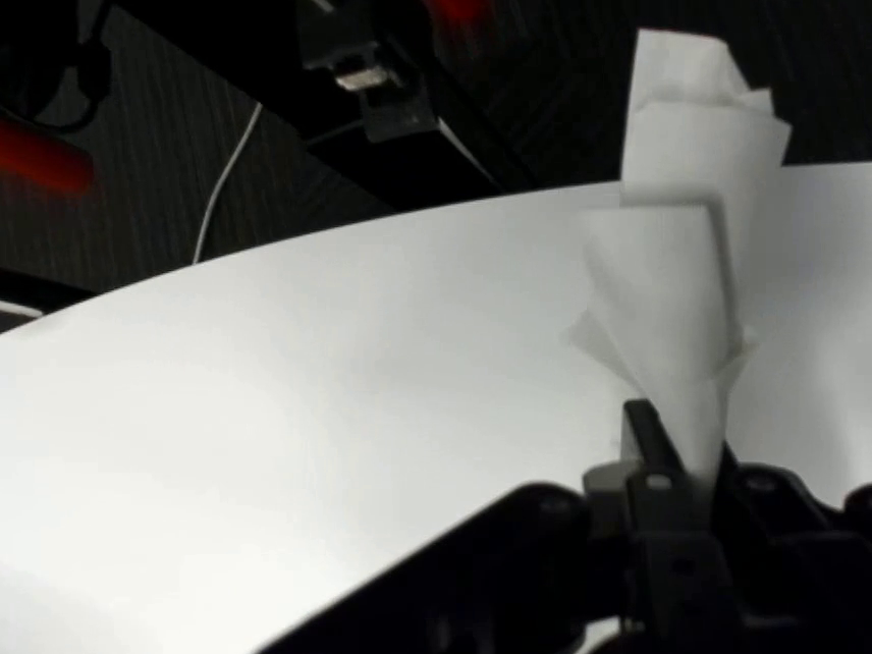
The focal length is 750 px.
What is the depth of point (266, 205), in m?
1.292
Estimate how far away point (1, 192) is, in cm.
146.4
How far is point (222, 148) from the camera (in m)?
1.330
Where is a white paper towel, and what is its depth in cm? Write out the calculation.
Position in the image: (659, 327)
Opposite edges: (587, 242), (742, 270)
Apparent span = sqrt((742 - 587)**2 + (270 - 242)**2) = 158 px
Physical span ~ 3.4 cm
Depth = focal length * physical span / apparent span = 750 * 3.4 / 158 = 16.1 cm
